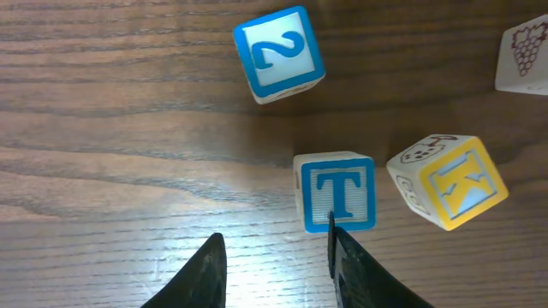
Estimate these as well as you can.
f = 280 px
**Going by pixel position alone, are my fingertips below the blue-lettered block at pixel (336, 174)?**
yes

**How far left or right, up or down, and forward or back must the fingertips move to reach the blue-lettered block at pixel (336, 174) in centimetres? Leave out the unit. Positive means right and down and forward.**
[2.6, -1.6, 2.7]

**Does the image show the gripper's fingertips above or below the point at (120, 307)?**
above

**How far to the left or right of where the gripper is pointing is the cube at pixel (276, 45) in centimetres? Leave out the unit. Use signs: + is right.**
0.2

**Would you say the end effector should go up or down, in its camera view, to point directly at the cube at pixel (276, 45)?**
up

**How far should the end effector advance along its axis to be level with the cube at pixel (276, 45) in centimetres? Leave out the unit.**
4.4

